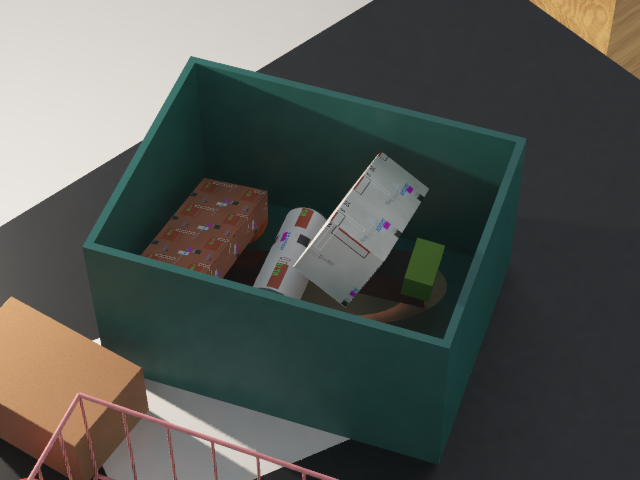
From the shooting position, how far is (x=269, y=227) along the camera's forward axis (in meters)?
2.009

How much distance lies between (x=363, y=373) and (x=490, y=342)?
244mm

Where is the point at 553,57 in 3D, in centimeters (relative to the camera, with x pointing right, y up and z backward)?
(31.3, 24.5, -219.6)

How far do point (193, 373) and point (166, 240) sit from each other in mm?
152

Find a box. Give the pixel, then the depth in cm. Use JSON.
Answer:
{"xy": [362, 229], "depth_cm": 169.8}

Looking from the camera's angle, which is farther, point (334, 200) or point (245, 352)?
point (334, 200)

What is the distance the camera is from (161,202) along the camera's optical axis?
189.7 cm

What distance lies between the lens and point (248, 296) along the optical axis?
1.677m

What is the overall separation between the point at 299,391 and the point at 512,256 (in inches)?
13.99

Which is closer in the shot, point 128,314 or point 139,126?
point 128,314

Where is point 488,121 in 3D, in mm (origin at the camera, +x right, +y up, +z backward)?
(219, 154, -2123)

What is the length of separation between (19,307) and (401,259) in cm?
43.1

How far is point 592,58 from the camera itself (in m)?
2.194

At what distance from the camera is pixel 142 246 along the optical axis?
187.2 centimetres

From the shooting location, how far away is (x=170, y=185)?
6.275ft

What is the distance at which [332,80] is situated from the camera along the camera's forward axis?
7.126 feet

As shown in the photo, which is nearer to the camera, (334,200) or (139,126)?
(334,200)

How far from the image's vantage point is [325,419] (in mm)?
1806
